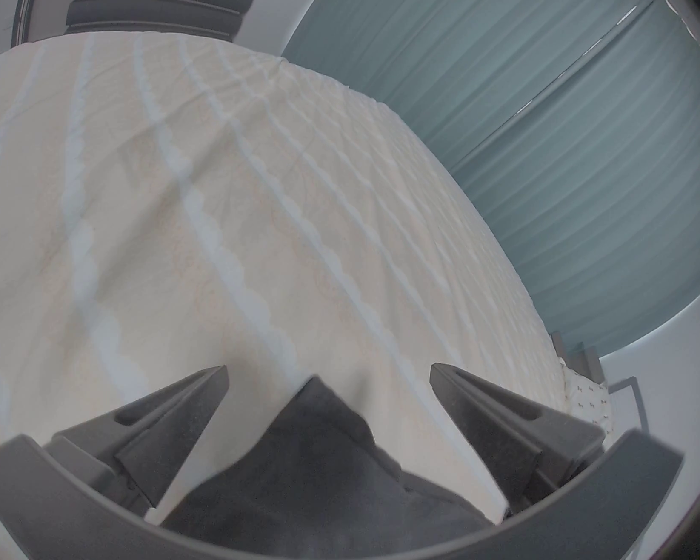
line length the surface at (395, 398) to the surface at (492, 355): 245 mm
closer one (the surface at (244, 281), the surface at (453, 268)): the surface at (244, 281)
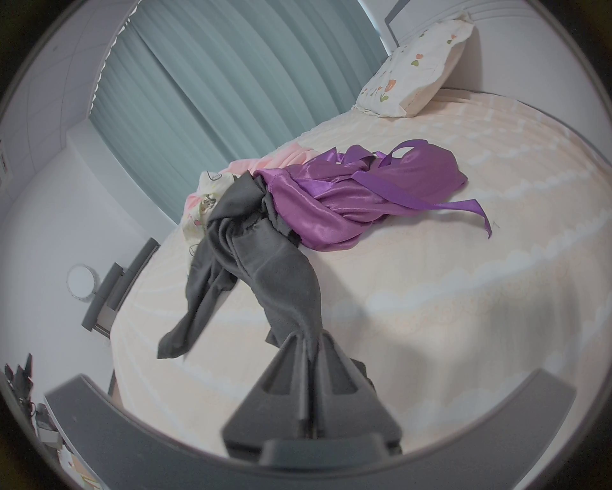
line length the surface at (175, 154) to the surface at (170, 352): 2185 mm
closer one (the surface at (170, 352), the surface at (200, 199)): the surface at (170, 352)
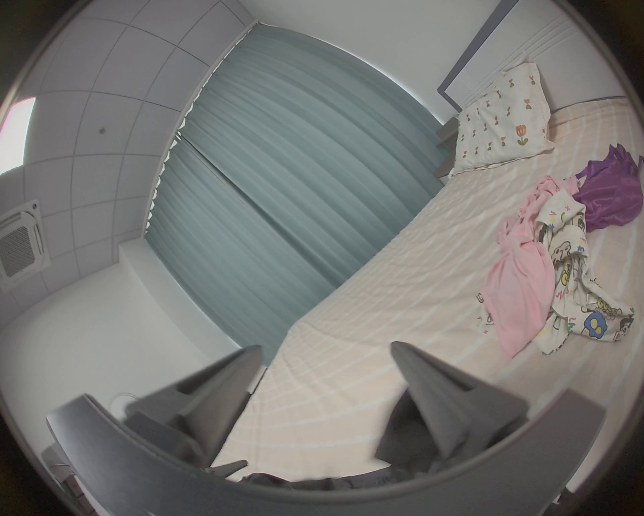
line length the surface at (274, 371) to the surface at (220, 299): 1482 mm
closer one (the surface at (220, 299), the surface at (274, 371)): the surface at (274, 371)
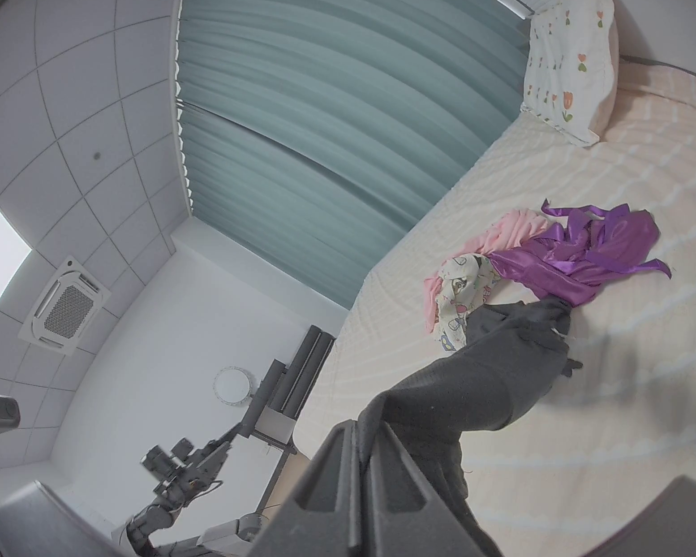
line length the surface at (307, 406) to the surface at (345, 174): 1716 mm
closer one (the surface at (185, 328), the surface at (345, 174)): the surface at (345, 174)
